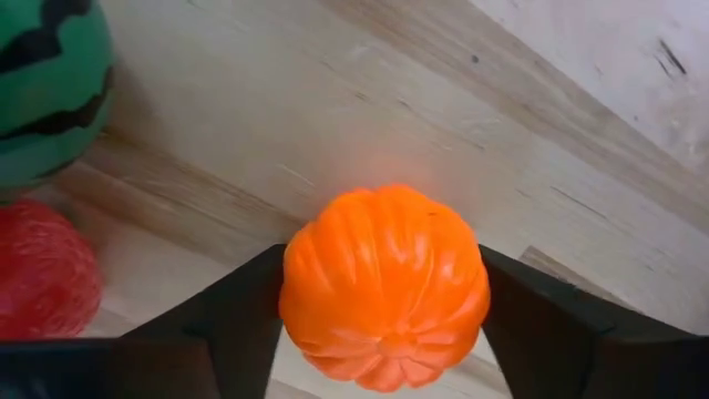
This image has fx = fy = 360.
Prompt: Suppose the red berry and the orange ball at x=384, y=293 swapped spots. In the image, which side of the orange ball at x=384, y=293 would the red berry then be on: right or left?
Response: right

Prompt: From the camera's view, would pushing the orange ball at x=384, y=293 on its left side make it slide toward the striped melon ball at x=55, y=40?
Response: no

Prompt: If the image is covered over from the bottom upward, is the striped melon ball at x=55, y=40 hidden before the red berry?
Response: no

Prompt: From the middle of the image, which direction, right or left, should a sideways sweep go so that it reaches the border having never met the red berry?
Response: right

Prompt: If someone accidentally deleted half the image and the striped melon ball at x=55, y=40 vanished, which half went, left or right?
Response: left

Prompt: Trimming the image from the top edge downward, which of the orange ball at x=384, y=293 or the striped melon ball at x=55, y=40 stays visible longer?
Response: the orange ball

